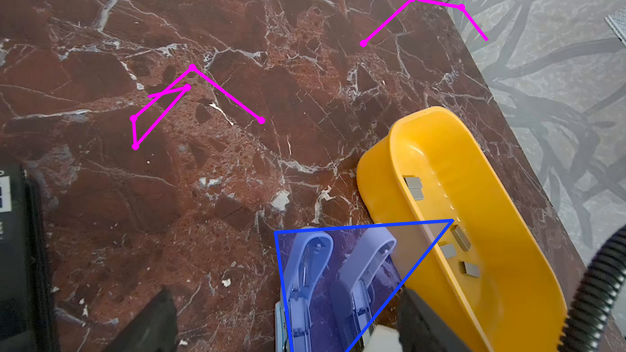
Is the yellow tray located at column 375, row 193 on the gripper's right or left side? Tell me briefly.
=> Right.
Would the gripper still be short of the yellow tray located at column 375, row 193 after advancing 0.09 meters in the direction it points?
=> Yes.
